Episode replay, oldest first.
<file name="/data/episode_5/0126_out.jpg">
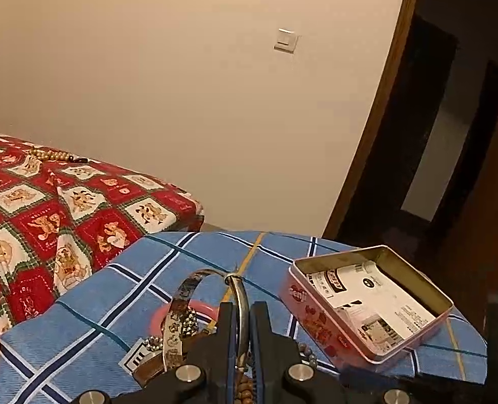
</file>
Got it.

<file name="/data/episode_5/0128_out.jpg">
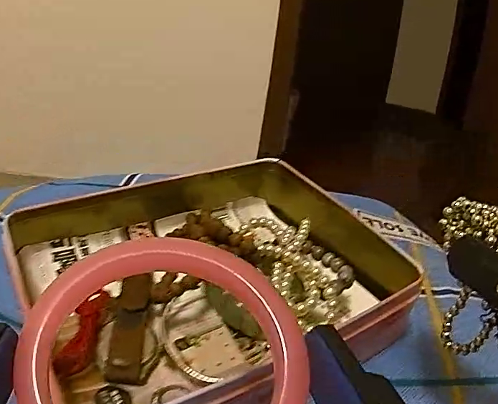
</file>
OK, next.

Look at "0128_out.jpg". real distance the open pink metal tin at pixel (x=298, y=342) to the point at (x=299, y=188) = 205 millimeters
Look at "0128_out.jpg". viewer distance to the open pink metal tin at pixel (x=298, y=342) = 112 millimeters
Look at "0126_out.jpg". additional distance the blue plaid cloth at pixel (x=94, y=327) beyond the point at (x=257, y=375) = 140 millimeters
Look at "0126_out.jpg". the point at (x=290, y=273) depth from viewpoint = 336 millimeters
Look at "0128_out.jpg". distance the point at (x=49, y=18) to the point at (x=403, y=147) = 2200 millimeters
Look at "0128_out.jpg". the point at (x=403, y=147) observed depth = 2661 millimeters
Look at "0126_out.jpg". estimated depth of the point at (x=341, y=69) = 1239 millimeters
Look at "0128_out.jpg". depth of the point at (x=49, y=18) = 1107 millimeters
